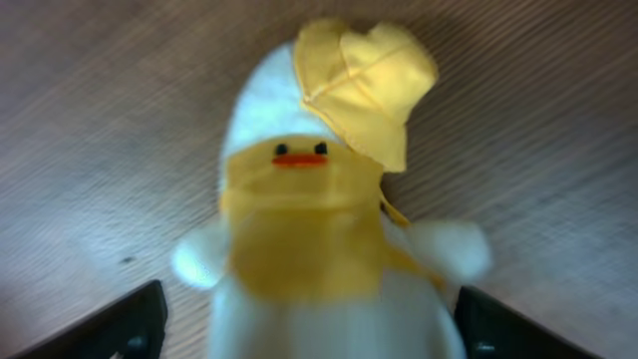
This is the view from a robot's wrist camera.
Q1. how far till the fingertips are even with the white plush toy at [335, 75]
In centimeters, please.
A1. Approximately 3 cm.

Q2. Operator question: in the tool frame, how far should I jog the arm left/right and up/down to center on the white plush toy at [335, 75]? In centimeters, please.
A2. 1 cm right, 6 cm up.

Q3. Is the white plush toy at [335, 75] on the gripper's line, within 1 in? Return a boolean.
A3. False

